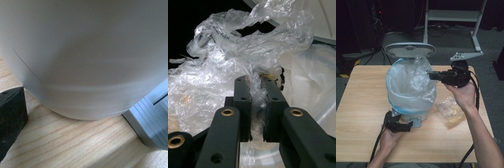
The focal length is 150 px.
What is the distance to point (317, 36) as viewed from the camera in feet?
0.737

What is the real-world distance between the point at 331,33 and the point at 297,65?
0.222ft

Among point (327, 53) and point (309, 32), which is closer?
point (309, 32)

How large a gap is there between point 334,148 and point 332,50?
0.636 feet

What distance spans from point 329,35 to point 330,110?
104 millimetres

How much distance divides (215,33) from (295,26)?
9.1 cm

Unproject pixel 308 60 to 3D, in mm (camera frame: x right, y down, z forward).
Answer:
(89, -37, 248)

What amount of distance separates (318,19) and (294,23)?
4.6 centimetres

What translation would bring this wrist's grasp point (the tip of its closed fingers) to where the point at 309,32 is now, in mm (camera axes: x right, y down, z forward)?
(58, -60, 48)

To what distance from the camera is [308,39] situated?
0.164m

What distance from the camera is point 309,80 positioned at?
0.812ft

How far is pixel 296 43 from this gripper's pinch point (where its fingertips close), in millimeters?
88

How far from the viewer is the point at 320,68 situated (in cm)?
23.5

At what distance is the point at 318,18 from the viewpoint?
0.191 m

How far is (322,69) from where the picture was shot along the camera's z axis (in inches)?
9.14

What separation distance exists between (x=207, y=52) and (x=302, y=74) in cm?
15.5

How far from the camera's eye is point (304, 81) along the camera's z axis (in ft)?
0.821

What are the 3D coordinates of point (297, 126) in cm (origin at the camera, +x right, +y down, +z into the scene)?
(1.9, 1.8, 6.5)

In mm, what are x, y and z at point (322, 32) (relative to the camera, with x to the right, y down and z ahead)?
(94, -69, 211)

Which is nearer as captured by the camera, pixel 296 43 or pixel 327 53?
pixel 296 43

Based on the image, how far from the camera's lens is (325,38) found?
0.219m

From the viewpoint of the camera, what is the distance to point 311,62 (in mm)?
246
